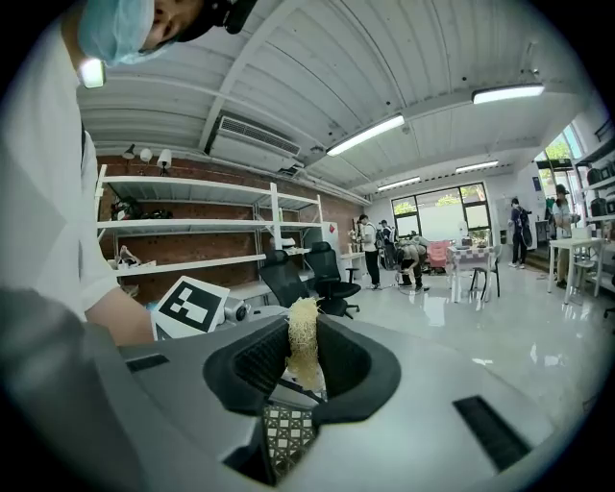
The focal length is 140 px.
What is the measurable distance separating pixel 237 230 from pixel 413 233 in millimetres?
4927

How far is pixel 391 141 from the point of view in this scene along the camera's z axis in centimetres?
217.0

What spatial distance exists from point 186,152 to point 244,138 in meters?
0.842

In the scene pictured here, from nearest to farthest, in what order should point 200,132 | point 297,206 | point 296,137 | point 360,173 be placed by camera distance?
point 200,132, point 296,137, point 297,206, point 360,173

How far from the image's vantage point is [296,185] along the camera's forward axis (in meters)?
3.130

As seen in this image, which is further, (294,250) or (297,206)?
(297,206)

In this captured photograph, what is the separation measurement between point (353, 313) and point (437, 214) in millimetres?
4250

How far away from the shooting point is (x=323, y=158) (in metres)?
2.480

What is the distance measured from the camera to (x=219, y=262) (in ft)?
4.488

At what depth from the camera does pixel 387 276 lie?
11.463 ft

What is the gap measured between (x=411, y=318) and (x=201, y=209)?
3199 millimetres

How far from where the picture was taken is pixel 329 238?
2.686m

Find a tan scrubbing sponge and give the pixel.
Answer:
(304,347)

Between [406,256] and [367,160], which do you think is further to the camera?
[367,160]

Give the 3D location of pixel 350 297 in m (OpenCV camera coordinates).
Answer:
(0.829, 1.006, 2.538)

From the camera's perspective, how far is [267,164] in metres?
2.320

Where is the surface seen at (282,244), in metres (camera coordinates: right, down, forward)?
(-0.321, 0.019, 1.976)

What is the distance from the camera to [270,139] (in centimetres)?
179.7
